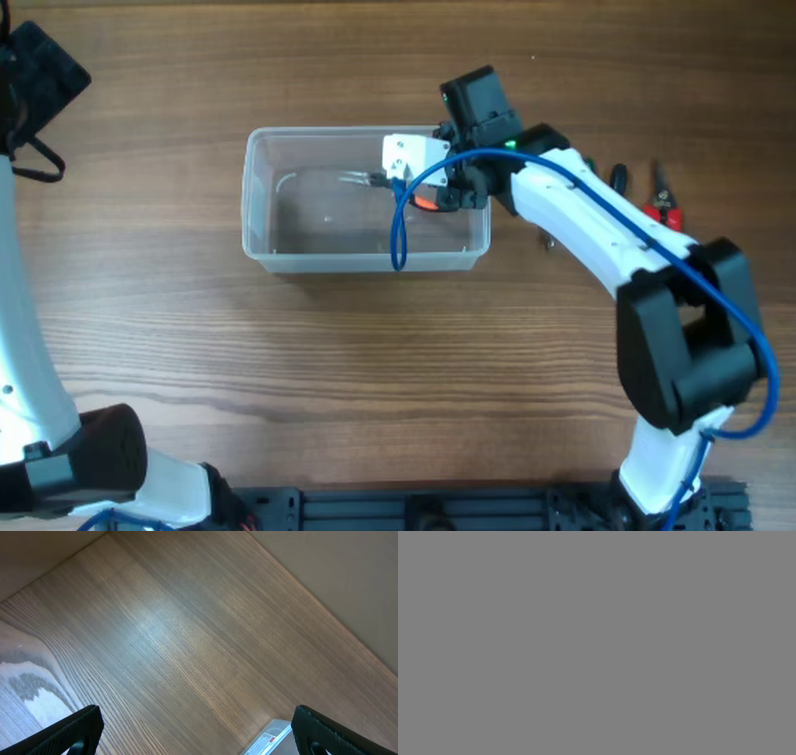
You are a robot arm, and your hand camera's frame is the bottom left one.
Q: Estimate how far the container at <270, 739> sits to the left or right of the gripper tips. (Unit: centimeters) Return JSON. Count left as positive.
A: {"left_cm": -12.9}
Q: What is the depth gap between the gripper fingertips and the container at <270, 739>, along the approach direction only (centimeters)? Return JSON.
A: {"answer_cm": 17.8}
